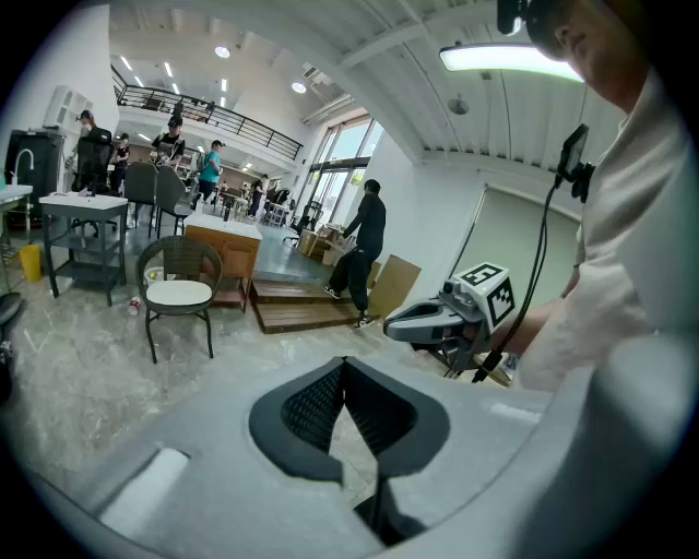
* **point column 372, row 221 depth from viewpoint:** 1.9 meters
* **point column 248, row 235 depth from viewpoint:** 1.2 meters
* **point column 424, row 154 depth from viewpoint:** 2.3 meters
